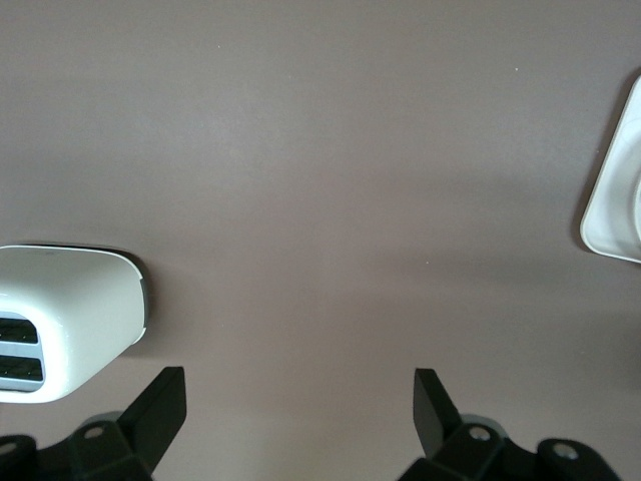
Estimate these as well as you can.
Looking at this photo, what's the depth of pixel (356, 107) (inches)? Around 18.0 in.
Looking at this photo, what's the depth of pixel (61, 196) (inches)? Around 20.1 in.
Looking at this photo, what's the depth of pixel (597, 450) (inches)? Around 21.0 in.
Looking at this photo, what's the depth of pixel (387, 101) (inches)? Around 17.9 in.
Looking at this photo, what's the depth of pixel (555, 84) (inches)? Around 17.2 in.
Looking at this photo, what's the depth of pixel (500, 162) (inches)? Around 18.1 in.
